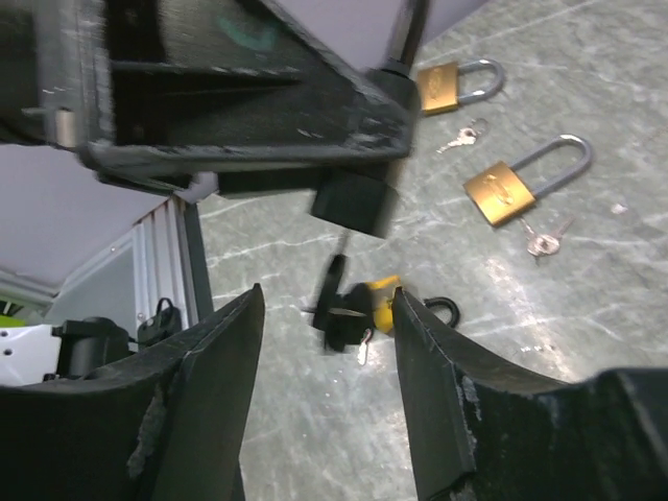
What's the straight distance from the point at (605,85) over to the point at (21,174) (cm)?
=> 70.9 cm
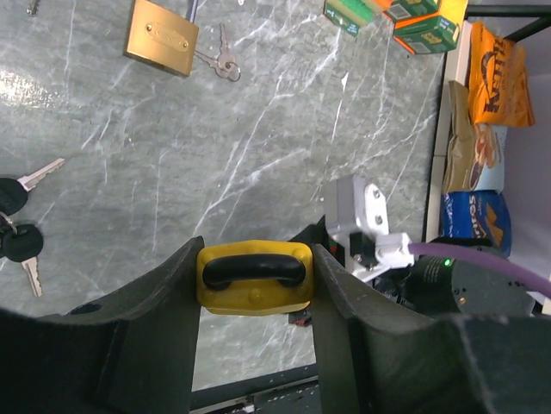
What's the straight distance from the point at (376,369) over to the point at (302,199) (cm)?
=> 39.3 cm
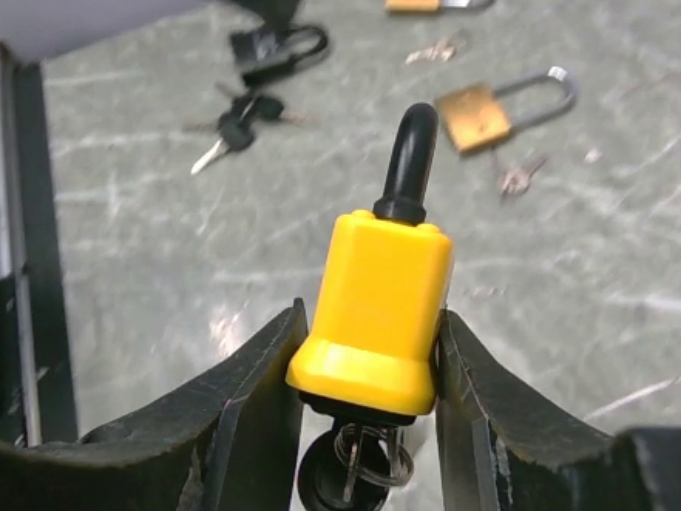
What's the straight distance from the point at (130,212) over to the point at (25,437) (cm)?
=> 18.9 cm
